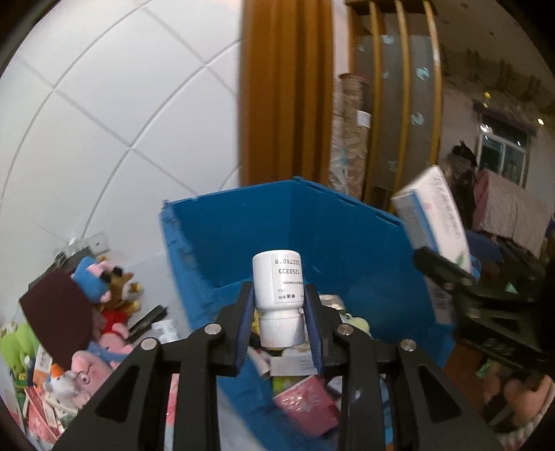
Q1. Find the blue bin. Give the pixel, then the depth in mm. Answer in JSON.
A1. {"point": [347, 236], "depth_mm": 507}

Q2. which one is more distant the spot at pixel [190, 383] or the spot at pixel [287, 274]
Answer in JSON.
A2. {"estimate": "spot at pixel [287, 274]"}

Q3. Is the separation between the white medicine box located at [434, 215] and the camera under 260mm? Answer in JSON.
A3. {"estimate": true}

